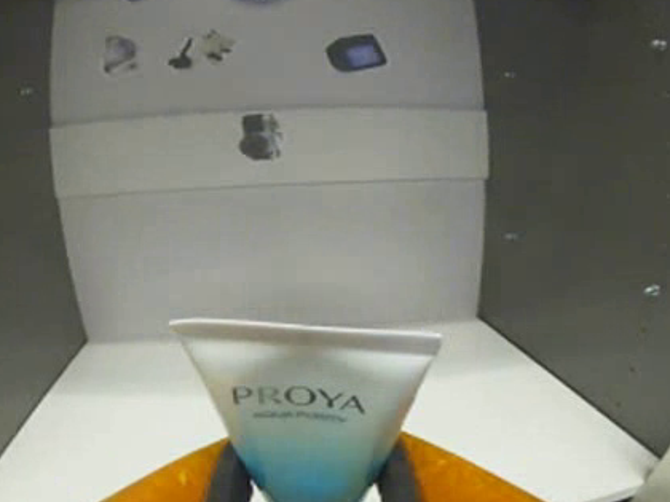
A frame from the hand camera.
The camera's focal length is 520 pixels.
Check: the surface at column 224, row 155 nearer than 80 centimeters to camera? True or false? True.
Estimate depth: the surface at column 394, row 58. 43.2 centimeters.
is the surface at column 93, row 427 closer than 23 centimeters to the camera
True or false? False.
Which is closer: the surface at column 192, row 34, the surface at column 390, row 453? The surface at column 390, row 453.
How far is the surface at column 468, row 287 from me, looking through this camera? 48.8 centimeters.
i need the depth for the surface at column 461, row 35 43.3 centimeters.
